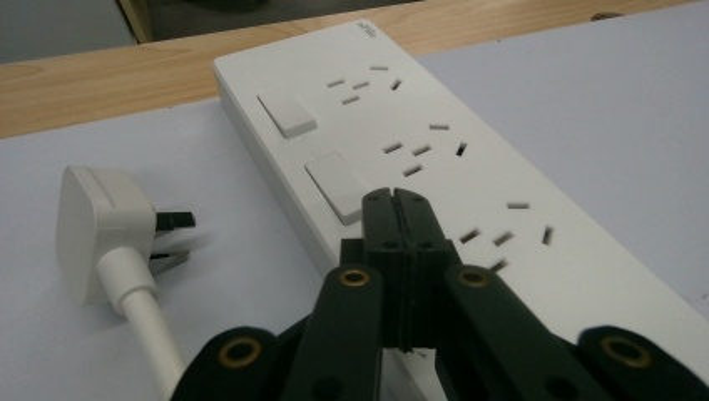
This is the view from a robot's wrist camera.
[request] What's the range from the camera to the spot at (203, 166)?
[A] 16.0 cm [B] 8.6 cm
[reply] A
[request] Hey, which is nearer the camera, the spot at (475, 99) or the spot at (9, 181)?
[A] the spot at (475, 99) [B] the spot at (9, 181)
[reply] B
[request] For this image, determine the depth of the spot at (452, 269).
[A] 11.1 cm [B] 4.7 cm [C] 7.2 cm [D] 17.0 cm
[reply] C
